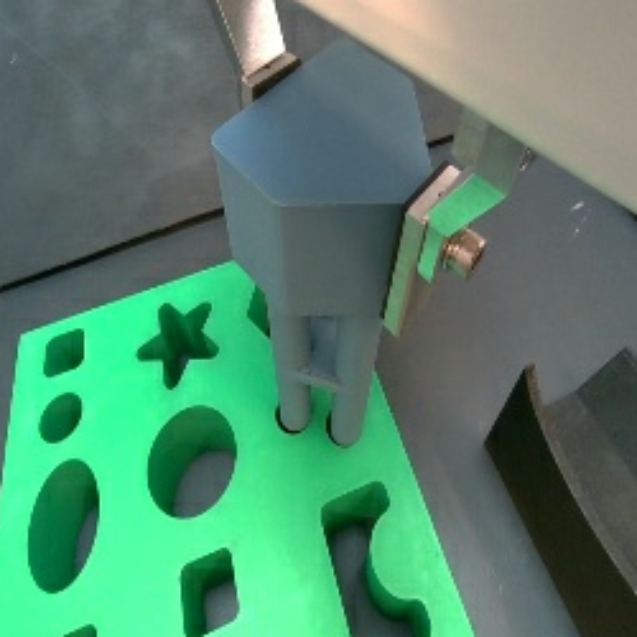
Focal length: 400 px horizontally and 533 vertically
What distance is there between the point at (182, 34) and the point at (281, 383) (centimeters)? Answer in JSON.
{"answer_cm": 29}
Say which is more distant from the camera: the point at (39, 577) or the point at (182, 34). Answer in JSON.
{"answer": "point at (182, 34)"}
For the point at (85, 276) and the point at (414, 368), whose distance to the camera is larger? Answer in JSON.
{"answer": "point at (85, 276)"}
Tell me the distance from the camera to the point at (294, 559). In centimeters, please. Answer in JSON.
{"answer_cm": 20}
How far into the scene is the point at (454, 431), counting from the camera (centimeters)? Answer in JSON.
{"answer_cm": 29}
